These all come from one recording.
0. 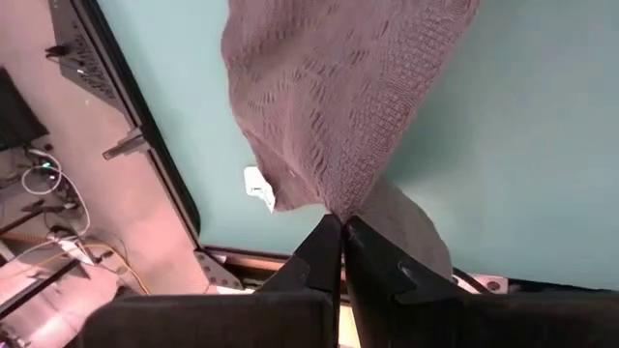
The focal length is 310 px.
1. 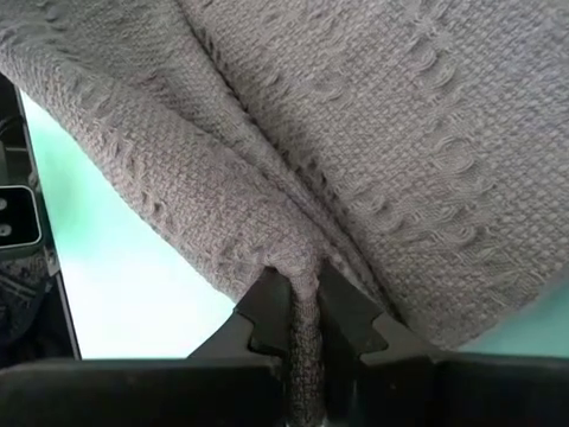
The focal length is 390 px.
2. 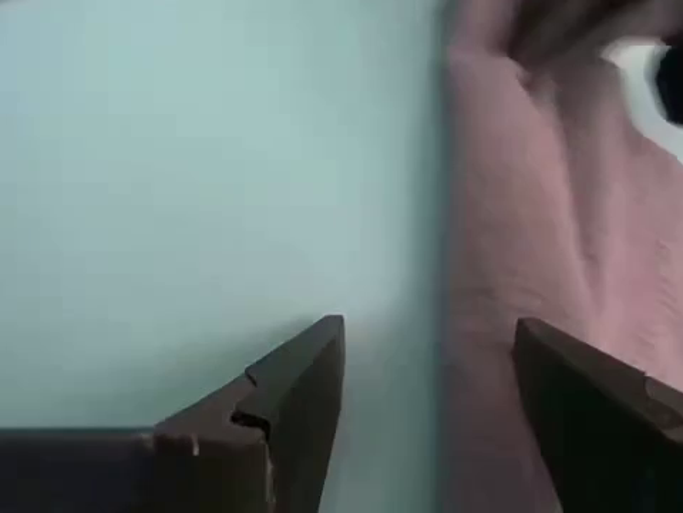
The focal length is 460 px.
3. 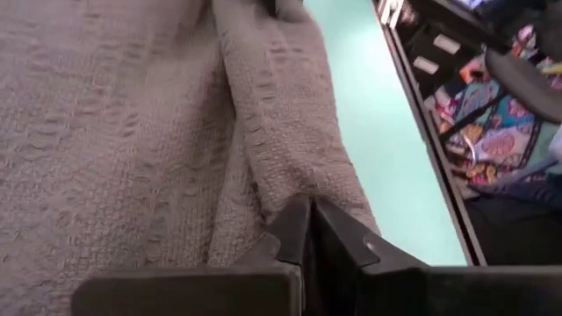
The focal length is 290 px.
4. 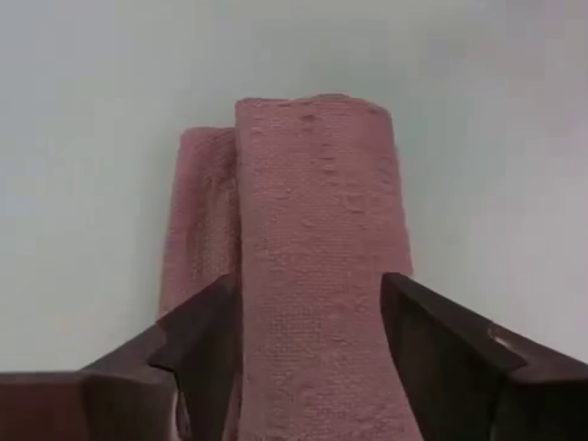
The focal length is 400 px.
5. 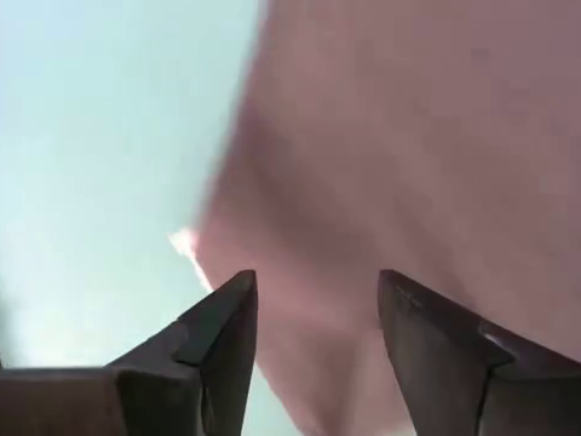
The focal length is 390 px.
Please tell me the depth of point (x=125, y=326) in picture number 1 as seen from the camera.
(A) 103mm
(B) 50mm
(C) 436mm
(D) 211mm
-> D
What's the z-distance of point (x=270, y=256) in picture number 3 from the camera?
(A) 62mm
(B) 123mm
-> A
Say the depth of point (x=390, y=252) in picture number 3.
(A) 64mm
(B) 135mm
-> A
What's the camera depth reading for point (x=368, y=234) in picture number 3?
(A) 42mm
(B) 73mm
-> B
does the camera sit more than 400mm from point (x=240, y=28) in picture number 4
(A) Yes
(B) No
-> B
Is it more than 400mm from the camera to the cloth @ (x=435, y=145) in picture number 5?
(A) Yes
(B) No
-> B
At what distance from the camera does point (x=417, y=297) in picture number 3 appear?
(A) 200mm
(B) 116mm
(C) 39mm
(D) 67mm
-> C
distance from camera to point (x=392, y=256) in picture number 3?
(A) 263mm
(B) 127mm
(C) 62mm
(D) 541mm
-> C
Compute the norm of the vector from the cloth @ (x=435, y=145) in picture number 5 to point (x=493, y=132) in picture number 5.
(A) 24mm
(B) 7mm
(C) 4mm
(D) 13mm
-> A
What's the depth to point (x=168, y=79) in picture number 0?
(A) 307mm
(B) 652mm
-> A
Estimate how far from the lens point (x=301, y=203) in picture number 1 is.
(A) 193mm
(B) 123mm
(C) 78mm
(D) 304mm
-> B
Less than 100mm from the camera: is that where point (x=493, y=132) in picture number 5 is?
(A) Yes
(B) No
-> B
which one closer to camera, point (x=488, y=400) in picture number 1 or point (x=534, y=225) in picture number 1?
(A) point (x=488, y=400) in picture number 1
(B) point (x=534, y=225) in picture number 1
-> A
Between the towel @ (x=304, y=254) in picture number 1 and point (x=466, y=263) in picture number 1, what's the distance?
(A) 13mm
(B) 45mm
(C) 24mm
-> B
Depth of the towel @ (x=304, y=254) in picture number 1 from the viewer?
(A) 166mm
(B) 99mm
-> B
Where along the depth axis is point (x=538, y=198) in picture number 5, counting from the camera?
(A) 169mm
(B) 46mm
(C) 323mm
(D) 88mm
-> A
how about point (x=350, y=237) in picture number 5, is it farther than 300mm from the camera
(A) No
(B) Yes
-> A
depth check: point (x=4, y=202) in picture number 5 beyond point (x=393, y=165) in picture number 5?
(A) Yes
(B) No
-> A
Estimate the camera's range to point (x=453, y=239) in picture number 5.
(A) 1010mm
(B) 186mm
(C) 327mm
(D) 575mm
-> B
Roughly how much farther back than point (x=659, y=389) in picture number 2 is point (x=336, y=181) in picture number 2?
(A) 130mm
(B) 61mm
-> B
